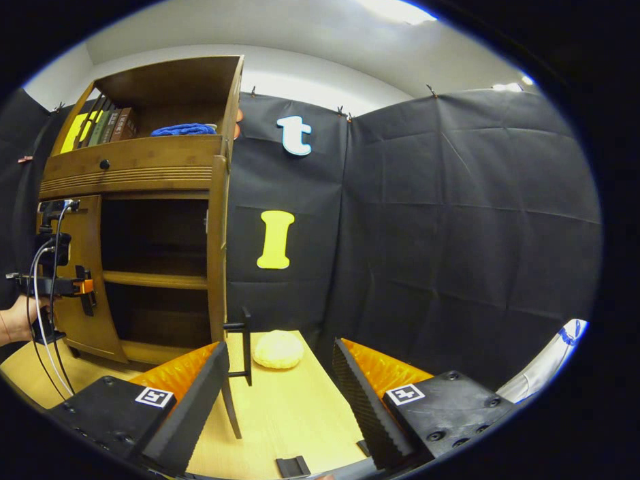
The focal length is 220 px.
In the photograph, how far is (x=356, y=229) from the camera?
3.600 feet

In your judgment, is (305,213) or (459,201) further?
(305,213)

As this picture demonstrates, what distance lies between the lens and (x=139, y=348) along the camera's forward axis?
1.409ft

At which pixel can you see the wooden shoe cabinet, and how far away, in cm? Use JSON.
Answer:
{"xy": [141, 165], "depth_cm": 32.3}

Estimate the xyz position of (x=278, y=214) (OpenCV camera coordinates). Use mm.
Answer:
(-193, -140, 1013)

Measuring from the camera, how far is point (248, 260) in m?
0.963

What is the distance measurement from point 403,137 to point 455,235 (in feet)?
1.827

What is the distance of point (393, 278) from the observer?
2.983ft

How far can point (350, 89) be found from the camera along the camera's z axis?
1.233m

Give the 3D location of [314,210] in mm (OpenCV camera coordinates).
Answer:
(-23, -169, 1105)

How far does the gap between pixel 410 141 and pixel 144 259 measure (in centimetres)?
122.2

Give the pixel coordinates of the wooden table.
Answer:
(277,424)

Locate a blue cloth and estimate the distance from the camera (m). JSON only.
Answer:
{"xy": [182, 129], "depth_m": 0.416}

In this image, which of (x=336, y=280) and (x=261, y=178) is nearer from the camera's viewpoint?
(x=261, y=178)

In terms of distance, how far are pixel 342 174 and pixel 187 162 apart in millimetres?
928

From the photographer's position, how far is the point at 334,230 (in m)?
1.176

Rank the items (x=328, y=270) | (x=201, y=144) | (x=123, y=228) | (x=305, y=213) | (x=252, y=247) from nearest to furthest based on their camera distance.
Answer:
(x=201, y=144) < (x=123, y=228) < (x=252, y=247) < (x=305, y=213) < (x=328, y=270)

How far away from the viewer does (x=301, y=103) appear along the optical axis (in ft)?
3.452

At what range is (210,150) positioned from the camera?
38.5 centimetres

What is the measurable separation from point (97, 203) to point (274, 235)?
78.0 cm
